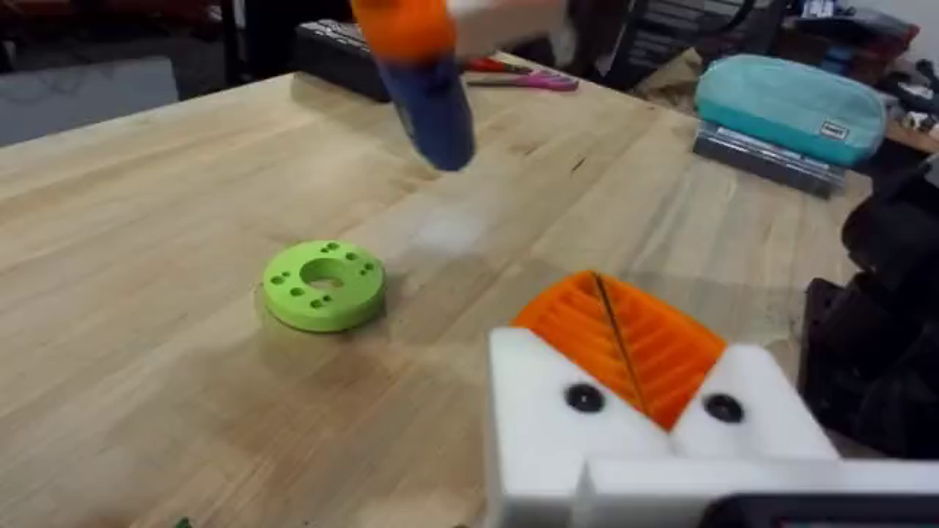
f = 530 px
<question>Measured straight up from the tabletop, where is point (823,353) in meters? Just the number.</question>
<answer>0.016</answer>
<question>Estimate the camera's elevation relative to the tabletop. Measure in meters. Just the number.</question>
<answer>0.281</answer>
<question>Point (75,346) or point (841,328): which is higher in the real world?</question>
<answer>point (841,328)</answer>
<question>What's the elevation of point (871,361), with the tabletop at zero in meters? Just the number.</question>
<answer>0.033</answer>
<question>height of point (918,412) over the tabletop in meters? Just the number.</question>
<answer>0.041</answer>
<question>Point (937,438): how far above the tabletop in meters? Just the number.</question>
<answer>0.032</answer>
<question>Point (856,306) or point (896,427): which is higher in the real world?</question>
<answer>point (856,306)</answer>
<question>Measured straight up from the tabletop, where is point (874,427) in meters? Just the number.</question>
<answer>0.019</answer>
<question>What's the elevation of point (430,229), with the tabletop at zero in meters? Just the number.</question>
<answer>0.000</answer>
